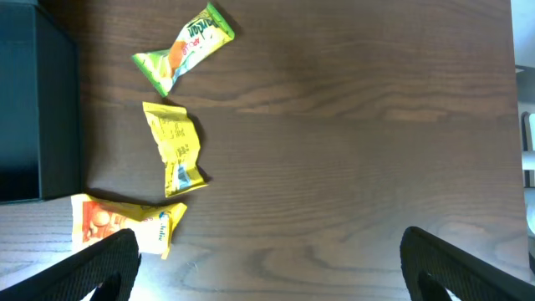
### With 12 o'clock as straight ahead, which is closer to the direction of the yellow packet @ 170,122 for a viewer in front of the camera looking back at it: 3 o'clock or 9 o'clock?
3 o'clock

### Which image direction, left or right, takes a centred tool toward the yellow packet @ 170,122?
left

